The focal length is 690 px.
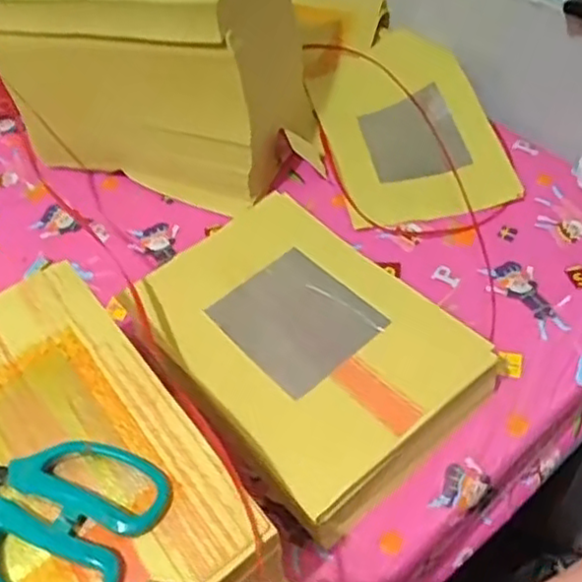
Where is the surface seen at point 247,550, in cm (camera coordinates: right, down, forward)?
(-2.1, 12.6, 34.9)

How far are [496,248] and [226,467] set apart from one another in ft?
1.053

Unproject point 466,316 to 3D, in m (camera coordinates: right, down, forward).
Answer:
(0.139, 0.020, 0.548)

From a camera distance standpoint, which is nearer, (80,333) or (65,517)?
(65,517)

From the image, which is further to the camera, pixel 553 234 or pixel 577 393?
pixel 553 234

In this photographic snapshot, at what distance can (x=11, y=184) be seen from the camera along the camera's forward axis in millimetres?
686

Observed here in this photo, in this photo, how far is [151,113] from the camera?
0.603 metres

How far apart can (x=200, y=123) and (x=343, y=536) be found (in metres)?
0.350

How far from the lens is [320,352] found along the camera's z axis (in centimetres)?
49.3

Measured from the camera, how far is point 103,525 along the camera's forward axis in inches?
14.00

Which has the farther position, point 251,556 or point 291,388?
point 291,388

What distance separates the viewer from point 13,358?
0.427 m

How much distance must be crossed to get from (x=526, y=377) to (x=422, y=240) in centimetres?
14.8

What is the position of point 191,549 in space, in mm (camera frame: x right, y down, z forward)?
(-49, 126, 352)

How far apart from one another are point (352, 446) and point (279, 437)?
46 millimetres

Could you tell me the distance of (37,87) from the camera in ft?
2.014

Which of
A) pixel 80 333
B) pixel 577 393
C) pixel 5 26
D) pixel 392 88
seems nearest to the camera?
pixel 80 333

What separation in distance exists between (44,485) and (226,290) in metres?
0.200

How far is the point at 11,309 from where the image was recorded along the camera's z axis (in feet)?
1.472

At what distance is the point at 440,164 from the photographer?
0.672 m

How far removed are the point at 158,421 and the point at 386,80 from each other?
485 mm

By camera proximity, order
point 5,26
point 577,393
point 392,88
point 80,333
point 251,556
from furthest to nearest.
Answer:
point 392,88 > point 5,26 > point 577,393 > point 80,333 > point 251,556

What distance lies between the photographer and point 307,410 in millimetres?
458
